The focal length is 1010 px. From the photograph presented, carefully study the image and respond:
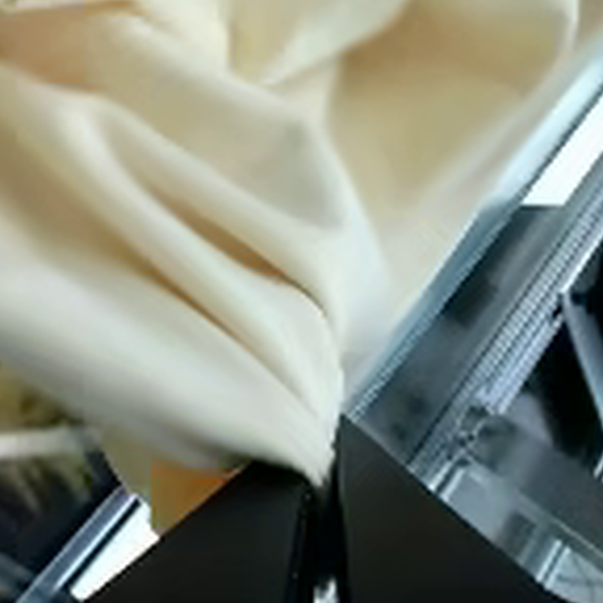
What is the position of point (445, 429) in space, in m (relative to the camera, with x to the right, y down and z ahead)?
(0.076, 0.068, 0.532)

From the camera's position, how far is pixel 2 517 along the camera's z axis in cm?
36.7

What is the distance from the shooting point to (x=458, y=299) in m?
0.54

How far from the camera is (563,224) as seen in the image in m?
0.60

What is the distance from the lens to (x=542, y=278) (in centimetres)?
58.4

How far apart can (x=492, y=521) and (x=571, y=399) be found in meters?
0.10

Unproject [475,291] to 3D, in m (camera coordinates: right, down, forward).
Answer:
(0.094, -0.006, 0.545)

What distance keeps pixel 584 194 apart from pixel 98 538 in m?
0.36

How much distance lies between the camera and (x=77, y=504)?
38.9 cm

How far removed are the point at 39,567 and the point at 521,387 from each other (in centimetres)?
29.9

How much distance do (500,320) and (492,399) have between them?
4.8 cm

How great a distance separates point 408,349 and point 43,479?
0.676 ft

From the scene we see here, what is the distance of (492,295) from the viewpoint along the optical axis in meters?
0.56

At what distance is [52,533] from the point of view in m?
0.38

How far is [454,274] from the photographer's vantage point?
530 mm

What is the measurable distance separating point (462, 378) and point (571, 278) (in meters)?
0.10

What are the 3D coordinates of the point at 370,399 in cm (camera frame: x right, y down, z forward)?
(3.4, 4.9, 49.9)

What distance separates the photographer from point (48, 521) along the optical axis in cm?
38.1
